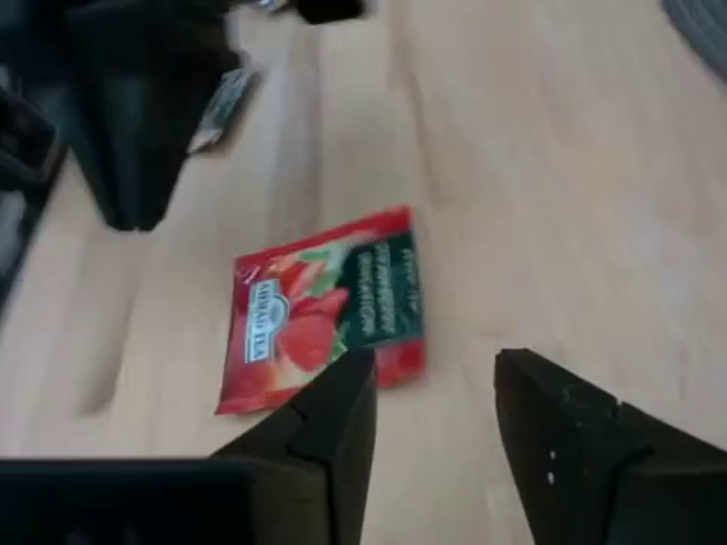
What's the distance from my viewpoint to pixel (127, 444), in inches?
7.3 in.
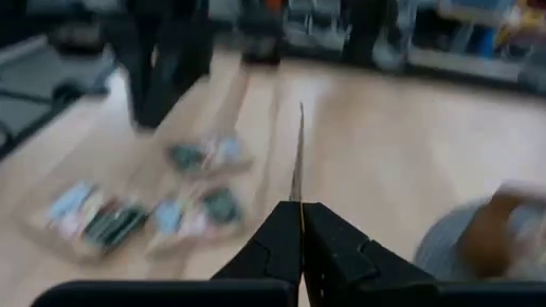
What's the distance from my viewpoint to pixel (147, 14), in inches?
9.3 in.
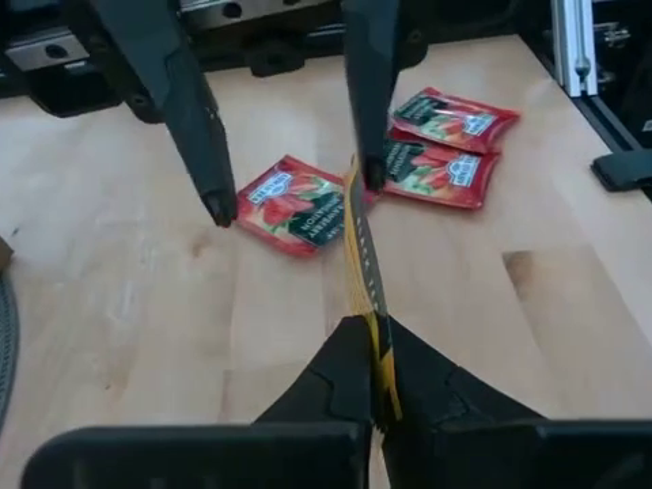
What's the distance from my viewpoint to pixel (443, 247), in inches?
9.3 in.
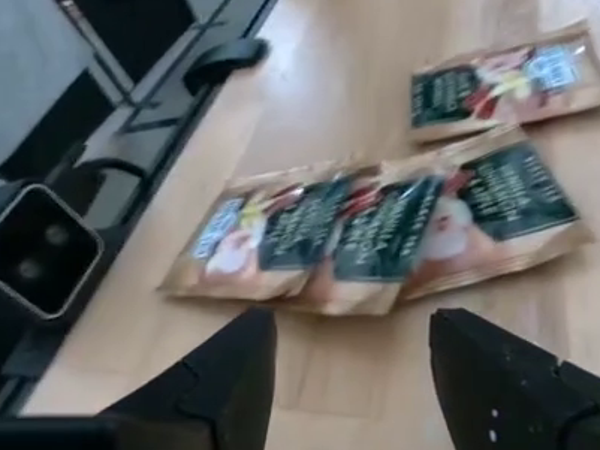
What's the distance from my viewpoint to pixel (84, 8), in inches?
90.0 in.
